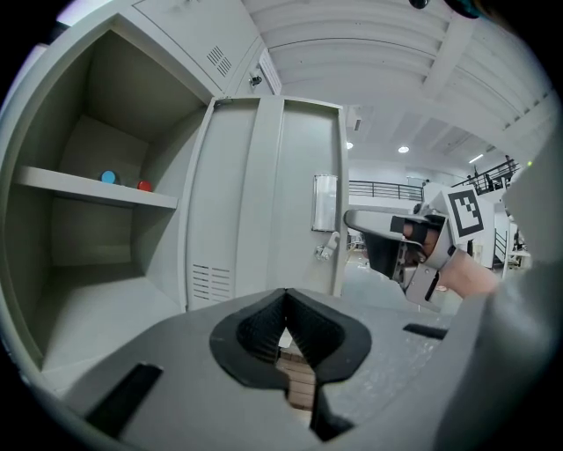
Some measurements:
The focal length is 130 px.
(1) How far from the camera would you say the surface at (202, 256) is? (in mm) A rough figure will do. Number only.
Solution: 193
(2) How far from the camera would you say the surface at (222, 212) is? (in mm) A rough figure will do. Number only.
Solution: 194
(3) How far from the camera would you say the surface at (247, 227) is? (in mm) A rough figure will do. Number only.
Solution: 182
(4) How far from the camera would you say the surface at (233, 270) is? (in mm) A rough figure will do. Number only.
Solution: 192
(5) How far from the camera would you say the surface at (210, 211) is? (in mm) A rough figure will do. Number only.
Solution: 195
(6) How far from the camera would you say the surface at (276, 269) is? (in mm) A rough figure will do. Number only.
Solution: 190
